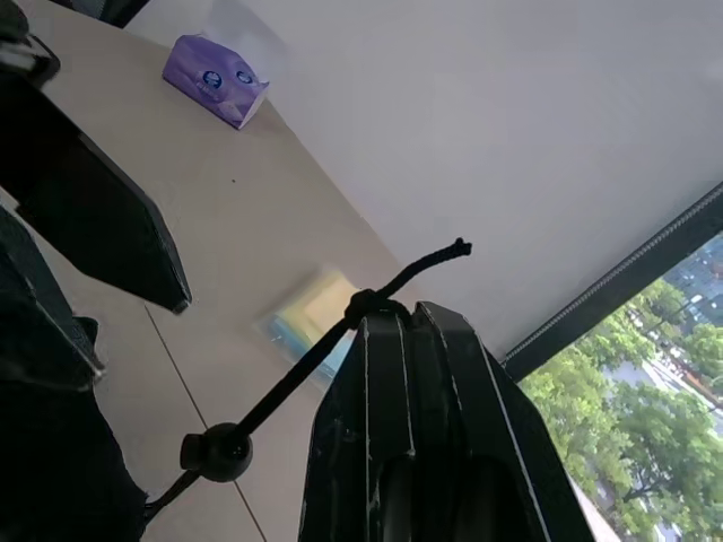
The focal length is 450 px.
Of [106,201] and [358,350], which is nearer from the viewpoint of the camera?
[358,350]

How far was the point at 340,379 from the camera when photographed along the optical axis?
72mm

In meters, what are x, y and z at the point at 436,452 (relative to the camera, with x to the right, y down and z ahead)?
(0.011, 0.025, 0.062)

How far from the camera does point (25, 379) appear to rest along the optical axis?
0.081 m

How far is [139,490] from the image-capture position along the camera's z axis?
0.226 metres

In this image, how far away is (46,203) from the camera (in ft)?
0.420

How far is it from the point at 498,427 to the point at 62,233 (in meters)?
0.130

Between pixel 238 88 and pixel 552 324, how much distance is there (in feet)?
2.028

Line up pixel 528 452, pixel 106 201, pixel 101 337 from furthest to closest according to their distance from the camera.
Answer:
pixel 101 337, pixel 106 201, pixel 528 452

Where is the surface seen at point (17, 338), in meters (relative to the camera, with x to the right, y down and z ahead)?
(-0.060, 0.012, 0.078)

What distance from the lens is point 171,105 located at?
0.569 m

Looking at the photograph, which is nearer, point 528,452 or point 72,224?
point 528,452

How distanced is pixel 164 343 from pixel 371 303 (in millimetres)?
250

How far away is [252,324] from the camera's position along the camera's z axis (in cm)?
37.7

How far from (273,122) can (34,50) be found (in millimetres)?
652

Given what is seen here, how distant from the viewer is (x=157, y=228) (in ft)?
0.420

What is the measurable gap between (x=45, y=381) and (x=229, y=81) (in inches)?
22.89

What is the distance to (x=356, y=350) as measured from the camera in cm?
7.7

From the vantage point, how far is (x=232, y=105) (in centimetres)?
60.0

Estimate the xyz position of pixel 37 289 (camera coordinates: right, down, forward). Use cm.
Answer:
(-6.2, 0.4, 8.6)

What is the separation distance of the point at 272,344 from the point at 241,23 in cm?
46.2

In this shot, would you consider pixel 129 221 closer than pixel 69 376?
No

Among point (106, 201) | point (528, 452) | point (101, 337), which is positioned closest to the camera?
point (528, 452)
